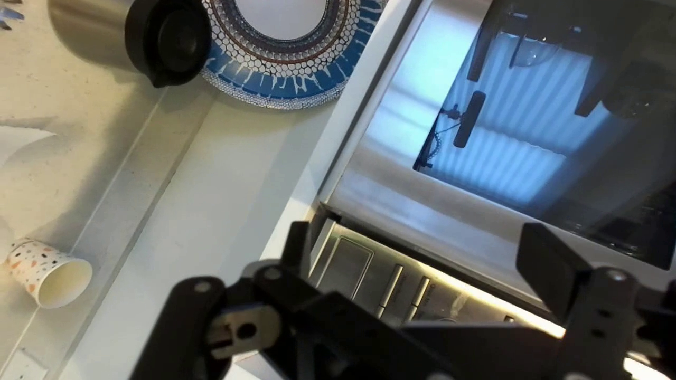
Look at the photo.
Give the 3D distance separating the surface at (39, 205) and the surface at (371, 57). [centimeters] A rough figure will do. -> 63 centimeters
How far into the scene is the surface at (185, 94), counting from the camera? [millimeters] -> 785 millimeters
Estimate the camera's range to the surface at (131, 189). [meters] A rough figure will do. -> 0.75 meters
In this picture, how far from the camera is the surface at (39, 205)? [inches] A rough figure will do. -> 26 inches
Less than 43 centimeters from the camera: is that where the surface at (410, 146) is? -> yes
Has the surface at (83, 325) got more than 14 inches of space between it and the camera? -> yes
